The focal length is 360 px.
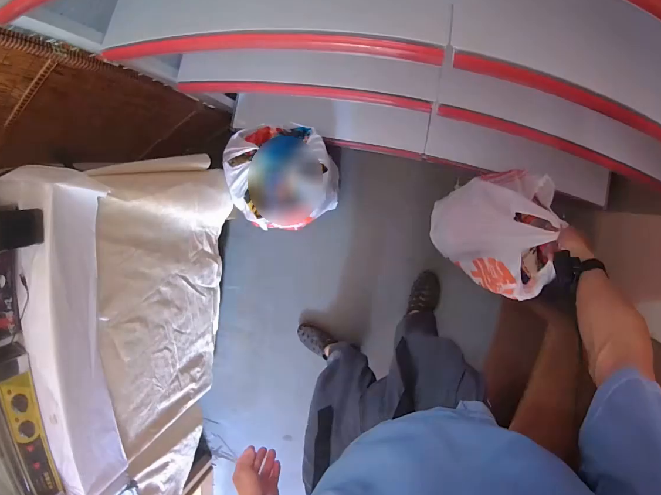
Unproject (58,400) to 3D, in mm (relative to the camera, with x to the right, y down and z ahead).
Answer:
(-660, 368, 636)

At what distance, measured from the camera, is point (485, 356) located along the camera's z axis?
4.075 feet

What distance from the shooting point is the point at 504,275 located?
844mm

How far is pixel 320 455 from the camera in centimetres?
54.2

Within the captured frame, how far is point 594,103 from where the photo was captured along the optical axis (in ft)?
1.84

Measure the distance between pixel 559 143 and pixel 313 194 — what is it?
29.50 inches

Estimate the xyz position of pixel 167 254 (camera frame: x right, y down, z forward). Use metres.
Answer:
(-0.493, 0.017, 1.018)

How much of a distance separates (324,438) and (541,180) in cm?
80.6

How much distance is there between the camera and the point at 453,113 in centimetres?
77.2

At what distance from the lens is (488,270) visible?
34.37 inches

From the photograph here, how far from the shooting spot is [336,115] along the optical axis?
1.15 metres

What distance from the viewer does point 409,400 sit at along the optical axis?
500 millimetres

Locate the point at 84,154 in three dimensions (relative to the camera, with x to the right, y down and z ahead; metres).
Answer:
(-0.842, -0.337, 1.007)

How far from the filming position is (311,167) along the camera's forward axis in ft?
3.63

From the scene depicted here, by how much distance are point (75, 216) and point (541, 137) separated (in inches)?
41.58

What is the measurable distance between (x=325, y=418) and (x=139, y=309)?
0.63m

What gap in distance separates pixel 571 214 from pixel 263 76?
3.883ft

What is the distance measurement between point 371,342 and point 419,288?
27.8 cm
